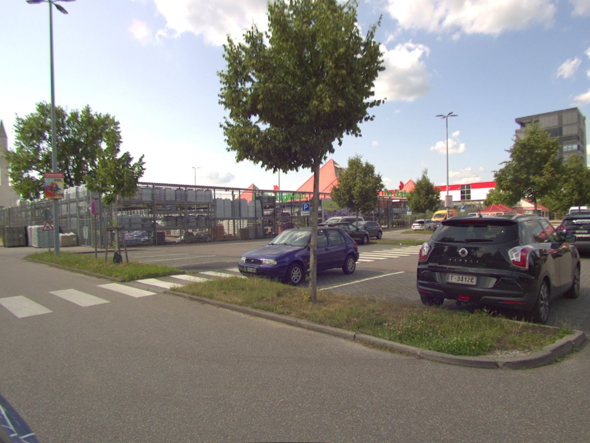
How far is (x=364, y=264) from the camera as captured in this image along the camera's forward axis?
13197mm

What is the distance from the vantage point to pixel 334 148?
6.57 meters

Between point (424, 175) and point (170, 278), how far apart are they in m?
36.0

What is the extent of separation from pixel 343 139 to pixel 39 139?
70.2m

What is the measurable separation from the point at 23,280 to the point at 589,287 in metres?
14.6

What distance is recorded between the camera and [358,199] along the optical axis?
24814mm

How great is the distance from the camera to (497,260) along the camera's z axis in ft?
17.1

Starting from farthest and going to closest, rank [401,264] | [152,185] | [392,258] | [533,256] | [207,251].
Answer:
[152,185], [207,251], [392,258], [401,264], [533,256]

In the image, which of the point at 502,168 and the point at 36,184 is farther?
the point at 36,184

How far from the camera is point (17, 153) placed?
2342 inches

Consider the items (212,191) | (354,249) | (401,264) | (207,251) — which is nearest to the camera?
(354,249)

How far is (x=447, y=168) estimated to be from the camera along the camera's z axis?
3946cm

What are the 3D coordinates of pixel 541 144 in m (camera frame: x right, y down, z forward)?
(11.80, -3.59, 17.84)

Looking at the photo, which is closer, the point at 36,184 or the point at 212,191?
the point at 212,191

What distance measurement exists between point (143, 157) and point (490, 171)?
16380 millimetres

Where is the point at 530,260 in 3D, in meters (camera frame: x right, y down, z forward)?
(3.18, 0.51, 5.02)

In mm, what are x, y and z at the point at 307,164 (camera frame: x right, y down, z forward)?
(217, -995, 6555)

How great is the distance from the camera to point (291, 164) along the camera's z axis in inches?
255

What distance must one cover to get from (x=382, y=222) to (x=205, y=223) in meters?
31.5

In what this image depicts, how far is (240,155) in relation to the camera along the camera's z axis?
6.49m

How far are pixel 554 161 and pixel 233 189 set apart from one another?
24.2 meters

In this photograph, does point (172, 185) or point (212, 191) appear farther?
point (212, 191)

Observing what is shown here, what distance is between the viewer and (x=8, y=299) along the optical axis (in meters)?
7.84
